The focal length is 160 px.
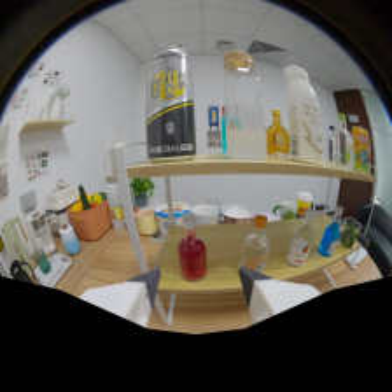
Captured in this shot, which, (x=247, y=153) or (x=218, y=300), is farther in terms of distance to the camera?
(x=218, y=300)

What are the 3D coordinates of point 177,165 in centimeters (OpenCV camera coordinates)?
(-1.6, -2.8, 13.3)

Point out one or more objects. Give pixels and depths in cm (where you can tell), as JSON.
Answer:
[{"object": "blue bottle", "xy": [329, 236]}, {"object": "glass jar", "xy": [240, 105]}, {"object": "tall black-and-yellow can", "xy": [170, 104], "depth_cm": 12.7}, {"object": "clear bottle", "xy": [254, 249]}, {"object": "red-liquid bottle", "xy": [191, 254], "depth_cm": 18.4}, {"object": "bench", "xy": [100, 263], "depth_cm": 42.6}]

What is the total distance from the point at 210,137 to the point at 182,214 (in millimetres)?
1534

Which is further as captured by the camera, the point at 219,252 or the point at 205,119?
the point at 205,119

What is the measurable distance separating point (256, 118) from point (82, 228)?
0.702 metres

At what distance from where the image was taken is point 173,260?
0.826 ft

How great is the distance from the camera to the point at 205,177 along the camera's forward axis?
6.609 feet

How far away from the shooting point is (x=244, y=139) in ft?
0.474

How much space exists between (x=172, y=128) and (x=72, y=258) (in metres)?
0.631

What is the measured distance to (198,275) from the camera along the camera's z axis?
19.7cm

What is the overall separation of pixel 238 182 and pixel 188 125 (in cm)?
197.1

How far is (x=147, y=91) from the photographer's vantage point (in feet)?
0.424

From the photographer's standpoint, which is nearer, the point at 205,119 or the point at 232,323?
the point at 232,323

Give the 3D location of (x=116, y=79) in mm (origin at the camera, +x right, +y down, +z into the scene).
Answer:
(-844, -1246, 1062)

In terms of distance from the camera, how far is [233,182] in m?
2.022

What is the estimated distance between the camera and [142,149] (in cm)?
191.7

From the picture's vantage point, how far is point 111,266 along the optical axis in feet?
1.367
